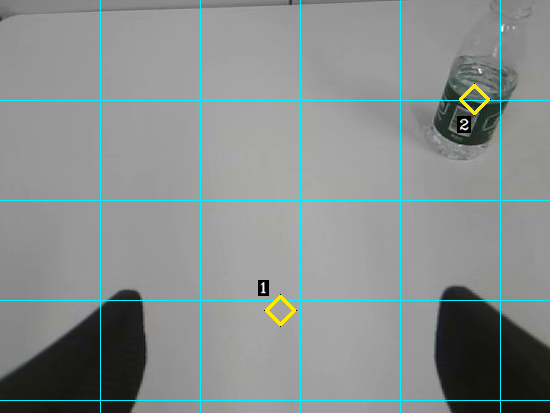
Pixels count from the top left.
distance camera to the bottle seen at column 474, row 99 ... 0.443 metres
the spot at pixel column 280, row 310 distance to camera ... 0.391 metres
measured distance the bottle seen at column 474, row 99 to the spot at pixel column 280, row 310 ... 0.260 metres
